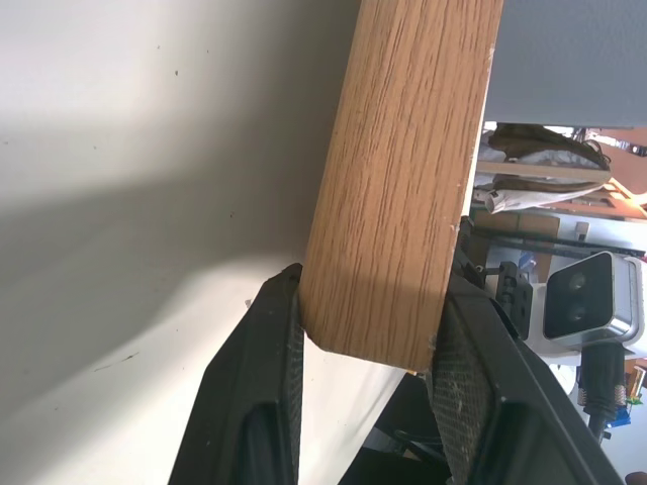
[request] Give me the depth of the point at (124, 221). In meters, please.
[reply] approximately 0.090 meters
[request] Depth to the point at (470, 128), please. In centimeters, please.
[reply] approximately 7.5 centimeters
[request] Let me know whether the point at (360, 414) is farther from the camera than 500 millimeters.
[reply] no
